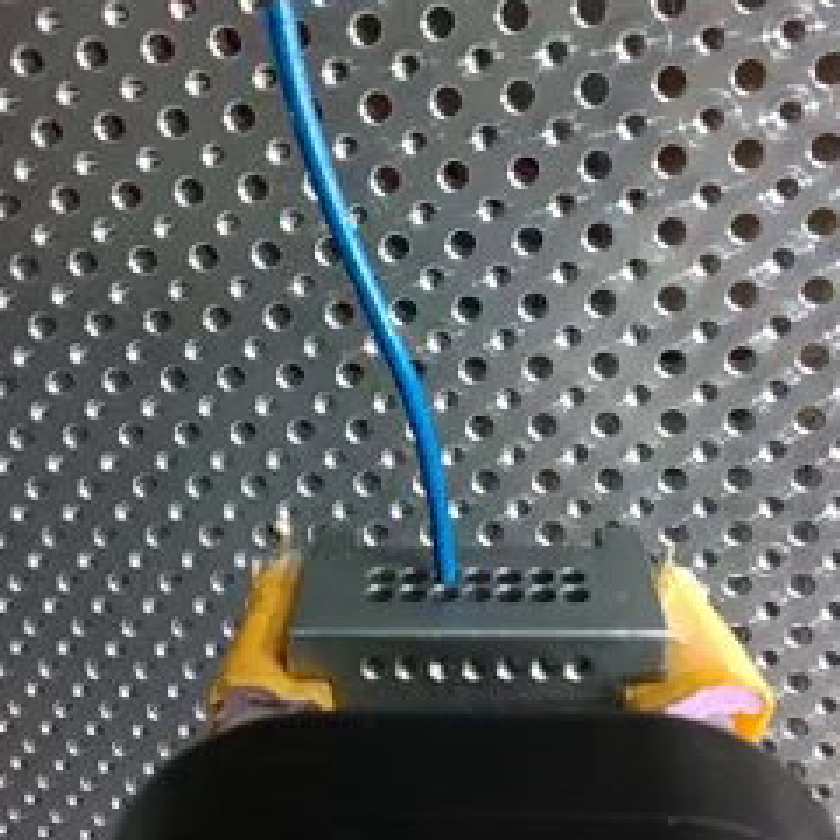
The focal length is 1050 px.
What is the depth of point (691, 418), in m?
0.322
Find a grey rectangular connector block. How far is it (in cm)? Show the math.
Position in the image: (544, 635)
Edges: (292, 619), (663, 619)
Size in pixels = 663 - 292 = 371 px
Real size ≈ 4.1 cm
Distance from the camera = focal length * real size / size in pixels = 1050 * 4.1 / 371 = 11.6 cm
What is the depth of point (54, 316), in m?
0.341
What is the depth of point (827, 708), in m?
0.367
